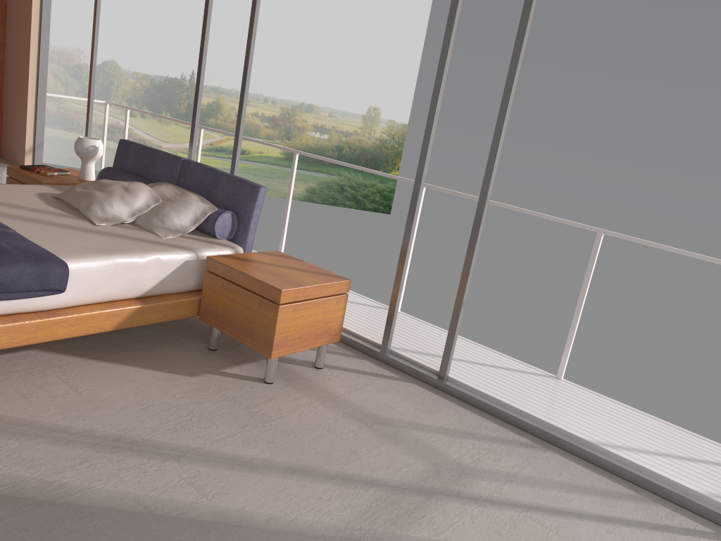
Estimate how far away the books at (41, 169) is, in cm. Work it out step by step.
Endpoints: (19, 165), (70, 174)
Physical size ≈ 42.1 cm
Apparent size = √((70 - 19)² + (174 - 165)²) = 52 px
Focal length ≈ 620 px
Distance = focal length × physical size / apparent size = 620 × 42.1 / 52 = 502.0 cm
